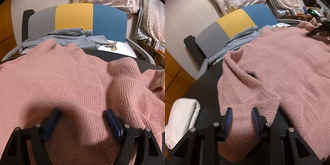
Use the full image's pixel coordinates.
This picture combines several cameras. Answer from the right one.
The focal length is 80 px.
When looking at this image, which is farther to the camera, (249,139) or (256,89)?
(256,89)

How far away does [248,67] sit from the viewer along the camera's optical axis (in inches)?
8.83

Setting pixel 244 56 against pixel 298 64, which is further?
pixel 244 56

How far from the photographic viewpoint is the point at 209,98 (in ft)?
0.845

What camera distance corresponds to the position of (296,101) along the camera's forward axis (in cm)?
10.3

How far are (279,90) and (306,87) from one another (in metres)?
0.054

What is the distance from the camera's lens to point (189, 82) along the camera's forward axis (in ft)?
3.433

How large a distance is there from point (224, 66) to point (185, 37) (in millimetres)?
1252

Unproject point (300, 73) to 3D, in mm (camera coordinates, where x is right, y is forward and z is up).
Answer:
(112, 136, 22)

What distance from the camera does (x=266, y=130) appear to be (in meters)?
0.067

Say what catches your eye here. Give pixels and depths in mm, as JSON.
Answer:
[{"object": "pink sweater", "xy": [288, 71], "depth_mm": 154}, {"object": "white folded towel", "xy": [182, 120], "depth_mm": 172}, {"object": "dark tabletop", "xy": [205, 89], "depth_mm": 316}]

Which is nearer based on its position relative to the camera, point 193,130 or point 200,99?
point 193,130

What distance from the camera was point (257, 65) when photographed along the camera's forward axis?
0.215 meters

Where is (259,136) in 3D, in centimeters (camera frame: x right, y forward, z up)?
(1.3, 6.3, -5.3)

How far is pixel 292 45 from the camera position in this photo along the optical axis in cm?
20.9

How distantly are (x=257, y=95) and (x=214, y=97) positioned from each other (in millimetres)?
170

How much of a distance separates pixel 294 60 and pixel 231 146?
22.1 centimetres

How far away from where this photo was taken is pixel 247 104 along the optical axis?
0.130 metres
